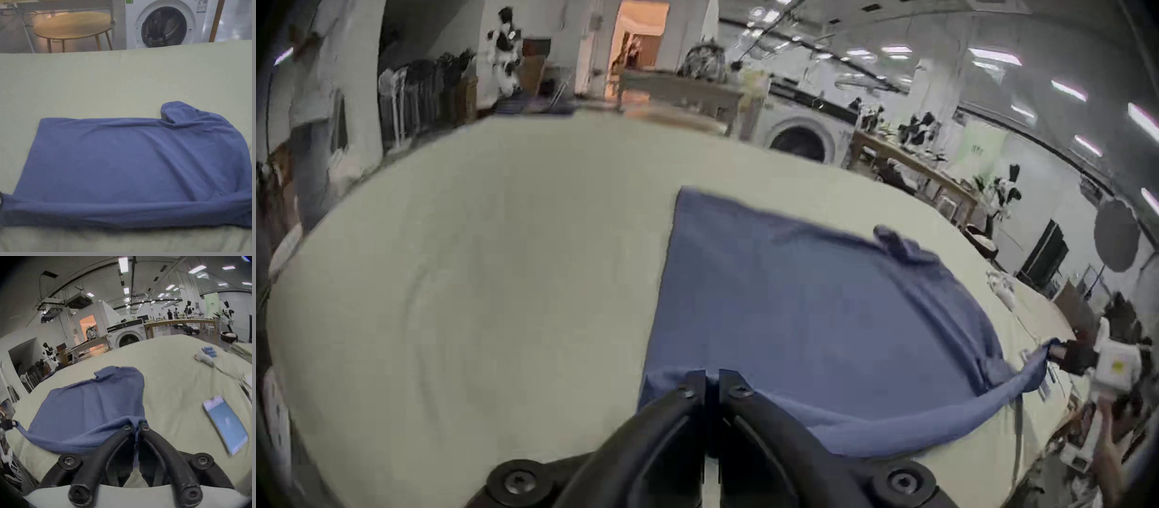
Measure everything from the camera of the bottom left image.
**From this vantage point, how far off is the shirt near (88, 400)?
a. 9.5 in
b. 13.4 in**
b.

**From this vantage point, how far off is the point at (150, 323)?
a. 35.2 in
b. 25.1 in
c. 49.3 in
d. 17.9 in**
c.

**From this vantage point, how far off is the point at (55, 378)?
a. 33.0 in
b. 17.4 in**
a.

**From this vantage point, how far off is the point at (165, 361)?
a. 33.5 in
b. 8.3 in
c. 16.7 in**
c.

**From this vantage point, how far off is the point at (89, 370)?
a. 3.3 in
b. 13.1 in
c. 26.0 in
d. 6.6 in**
c.

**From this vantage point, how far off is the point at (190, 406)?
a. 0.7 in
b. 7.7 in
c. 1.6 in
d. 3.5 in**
b.

